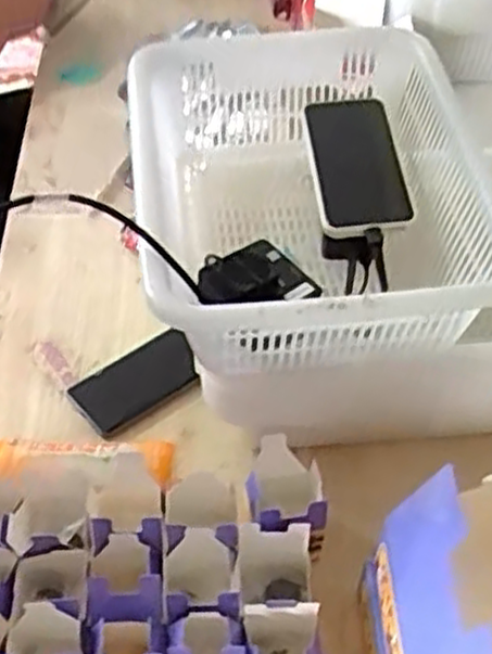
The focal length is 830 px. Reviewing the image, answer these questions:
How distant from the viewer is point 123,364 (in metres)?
0.879

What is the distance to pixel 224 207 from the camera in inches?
31.93

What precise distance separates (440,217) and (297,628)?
1.201 feet

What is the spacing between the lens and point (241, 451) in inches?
31.68

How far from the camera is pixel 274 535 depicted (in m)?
0.660

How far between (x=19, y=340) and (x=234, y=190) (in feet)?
0.959

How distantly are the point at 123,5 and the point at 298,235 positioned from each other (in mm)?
923

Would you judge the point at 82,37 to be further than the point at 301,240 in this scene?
Yes

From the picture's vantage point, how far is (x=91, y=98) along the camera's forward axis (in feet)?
4.135

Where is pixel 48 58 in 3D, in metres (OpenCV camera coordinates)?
(-0.289, -0.390, 1.277)

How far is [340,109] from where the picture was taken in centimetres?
77.6

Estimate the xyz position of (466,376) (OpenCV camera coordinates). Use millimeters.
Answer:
(187, 43, 697)

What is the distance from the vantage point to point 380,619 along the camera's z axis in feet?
2.010

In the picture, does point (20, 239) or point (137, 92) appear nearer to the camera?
point (137, 92)

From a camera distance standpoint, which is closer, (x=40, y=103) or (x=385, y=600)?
(x=385, y=600)

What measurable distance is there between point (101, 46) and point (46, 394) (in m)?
0.827

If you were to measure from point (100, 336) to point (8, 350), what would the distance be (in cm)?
10.0

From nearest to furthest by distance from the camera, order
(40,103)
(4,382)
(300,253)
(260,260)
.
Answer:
(260,260) → (300,253) → (4,382) → (40,103)

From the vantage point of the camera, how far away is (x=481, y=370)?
2.284ft

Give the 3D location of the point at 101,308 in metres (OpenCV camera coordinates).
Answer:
(-0.165, -0.019, 0.962)

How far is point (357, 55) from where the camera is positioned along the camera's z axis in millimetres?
807

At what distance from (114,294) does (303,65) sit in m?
0.346

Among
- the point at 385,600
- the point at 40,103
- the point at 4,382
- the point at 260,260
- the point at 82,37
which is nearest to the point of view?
the point at 385,600
